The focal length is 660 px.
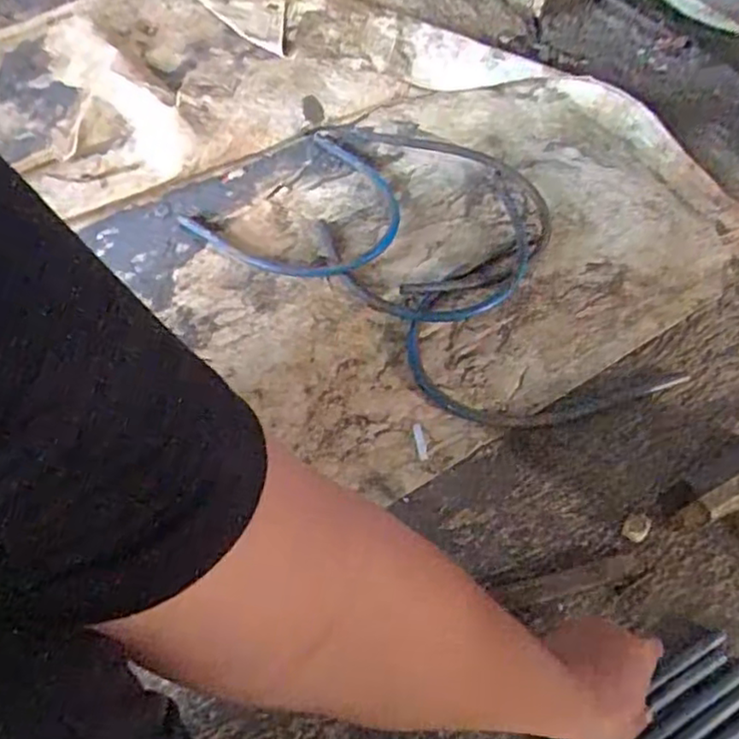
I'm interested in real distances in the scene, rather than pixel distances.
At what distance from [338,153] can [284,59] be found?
18.3 cm

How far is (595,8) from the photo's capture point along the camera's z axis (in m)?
1.078

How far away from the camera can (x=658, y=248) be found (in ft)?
2.573

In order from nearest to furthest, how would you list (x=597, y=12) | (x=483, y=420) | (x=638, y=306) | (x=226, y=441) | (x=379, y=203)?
(x=226, y=441)
(x=483, y=420)
(x=638, y=306)
(x=379, y=203)
(x=597, y=12)

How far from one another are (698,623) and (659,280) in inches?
14.85

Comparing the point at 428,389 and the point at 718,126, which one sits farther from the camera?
the point at 718,126

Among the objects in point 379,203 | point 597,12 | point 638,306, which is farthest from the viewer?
point 597,12

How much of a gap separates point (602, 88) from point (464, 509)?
647 mm

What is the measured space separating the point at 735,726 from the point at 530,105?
77.2cm

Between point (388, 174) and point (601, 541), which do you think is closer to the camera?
point (601, 541)

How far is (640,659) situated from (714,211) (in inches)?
23.48

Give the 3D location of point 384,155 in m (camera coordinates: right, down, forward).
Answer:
(0.020, -0.277, 0.849)

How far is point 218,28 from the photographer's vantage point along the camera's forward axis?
996 mm

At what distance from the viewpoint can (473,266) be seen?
30.10 inches

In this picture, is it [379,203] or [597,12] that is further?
[597,12]

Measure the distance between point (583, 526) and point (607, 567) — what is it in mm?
41

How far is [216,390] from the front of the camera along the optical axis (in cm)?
22.7

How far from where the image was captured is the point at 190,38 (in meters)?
0.982

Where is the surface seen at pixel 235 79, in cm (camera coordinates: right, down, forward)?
(-18.3, -39.5, 89.8)

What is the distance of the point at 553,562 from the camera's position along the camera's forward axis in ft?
1.914

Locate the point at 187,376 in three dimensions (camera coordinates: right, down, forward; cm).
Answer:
(-6.1, 0.2, 22.2)

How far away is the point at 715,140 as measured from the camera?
3.464 ft

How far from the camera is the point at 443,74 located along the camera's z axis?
941 mm
